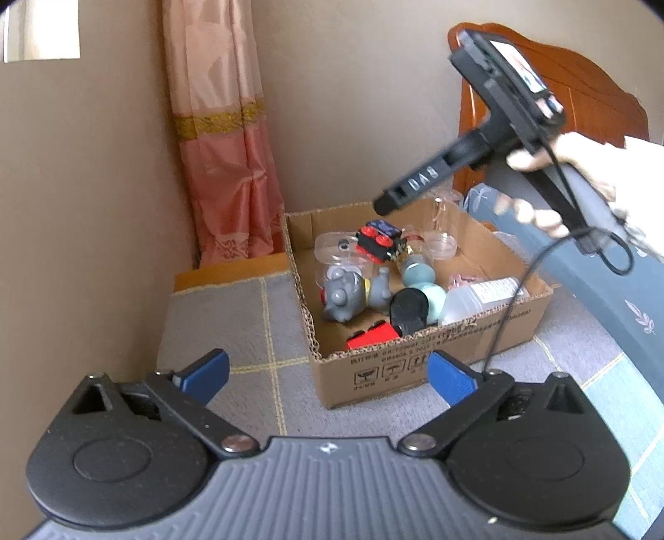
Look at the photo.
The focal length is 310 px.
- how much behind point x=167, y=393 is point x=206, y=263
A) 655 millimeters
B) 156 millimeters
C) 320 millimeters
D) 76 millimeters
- A)
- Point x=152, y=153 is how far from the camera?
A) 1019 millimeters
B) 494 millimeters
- B)
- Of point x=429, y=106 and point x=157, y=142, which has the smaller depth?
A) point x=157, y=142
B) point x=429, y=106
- A)
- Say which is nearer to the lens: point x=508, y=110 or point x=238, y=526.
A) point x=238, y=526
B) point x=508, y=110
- A)
